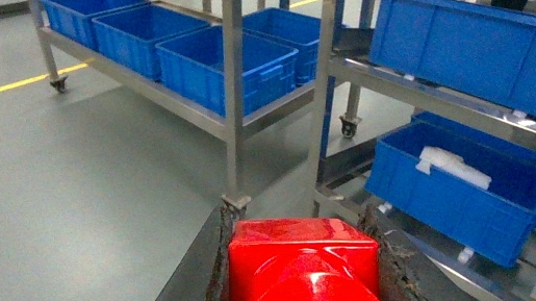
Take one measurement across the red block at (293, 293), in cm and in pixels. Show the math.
Physical size ≈ 2.8 cm
Opposite edges: (231, 293), (376, 293)
Size in the image = 376 - 231 = 145 px
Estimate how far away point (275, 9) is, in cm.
193.8
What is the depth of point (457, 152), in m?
1.34
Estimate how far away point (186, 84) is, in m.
1.48
